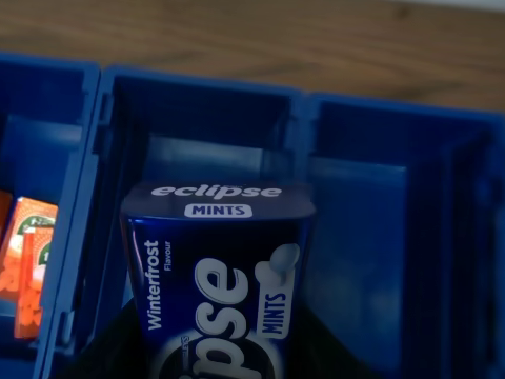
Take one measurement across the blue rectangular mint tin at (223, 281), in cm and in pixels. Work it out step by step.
Physical size ≈ 3.3 cm
Endpoints: (130, 281), (300, 281)
Size in pixels = 300 − 130 = 170 px
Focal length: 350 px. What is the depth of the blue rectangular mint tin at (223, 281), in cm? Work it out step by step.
Distance = focal length × physical size ÷ size in pixels = 350 × 3.3 ÷ 170 = 6.8 cm
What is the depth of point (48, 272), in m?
0.151
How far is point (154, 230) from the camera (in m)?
0.063
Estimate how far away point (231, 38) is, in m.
0.264
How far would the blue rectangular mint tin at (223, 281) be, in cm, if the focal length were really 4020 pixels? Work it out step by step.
Distance = focal length × physical size ÷ size in pixels = 4020 × 3.3 ÷ 170 = 78.0 cm
